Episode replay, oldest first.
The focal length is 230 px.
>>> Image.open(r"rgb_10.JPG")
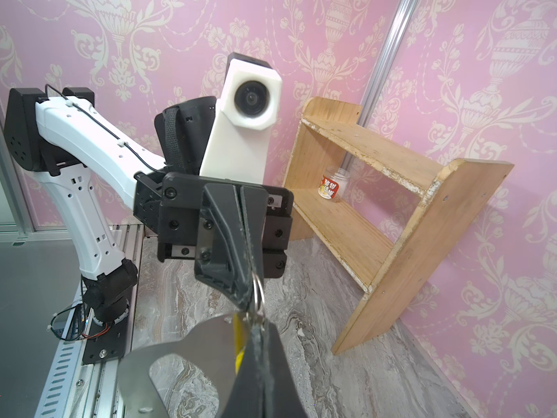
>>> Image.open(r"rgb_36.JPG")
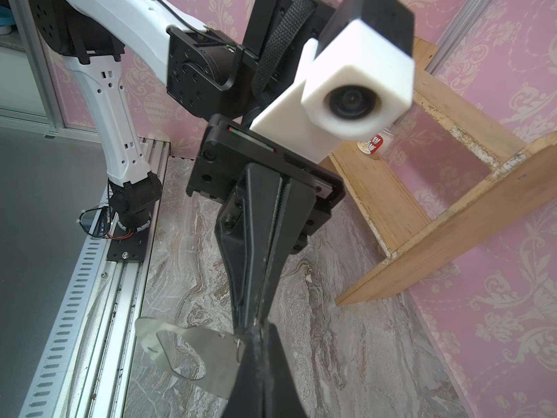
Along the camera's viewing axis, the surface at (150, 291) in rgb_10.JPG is 59 cm out.
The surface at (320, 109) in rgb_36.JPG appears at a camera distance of 10 cm.
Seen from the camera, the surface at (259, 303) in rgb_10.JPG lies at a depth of 10 cm.
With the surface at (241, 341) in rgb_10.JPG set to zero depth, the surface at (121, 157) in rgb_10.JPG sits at 15 cm.
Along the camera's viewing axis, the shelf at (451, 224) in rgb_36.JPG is 40 cm out.
